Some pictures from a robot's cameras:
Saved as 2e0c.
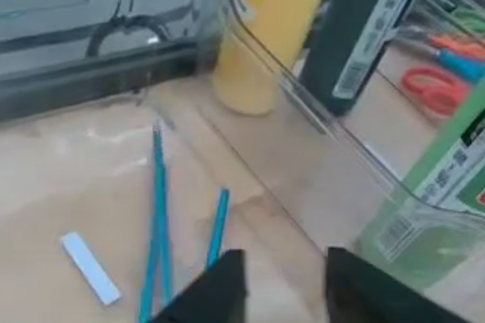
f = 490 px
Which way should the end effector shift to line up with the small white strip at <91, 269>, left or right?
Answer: left
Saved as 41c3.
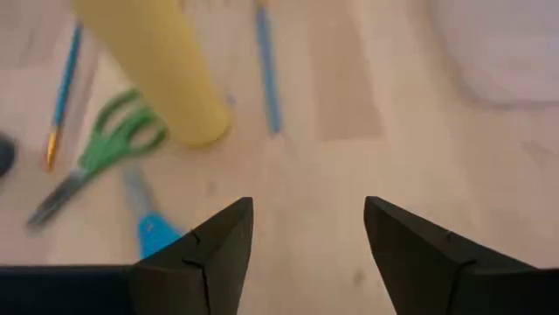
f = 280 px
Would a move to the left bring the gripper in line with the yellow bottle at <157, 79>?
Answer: yes
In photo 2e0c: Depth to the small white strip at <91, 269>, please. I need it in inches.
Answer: 9.8 inches
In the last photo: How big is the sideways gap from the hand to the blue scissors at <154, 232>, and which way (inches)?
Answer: 3.7 inches left
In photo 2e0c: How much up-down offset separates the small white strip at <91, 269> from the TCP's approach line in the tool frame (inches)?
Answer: 2.9 inches down
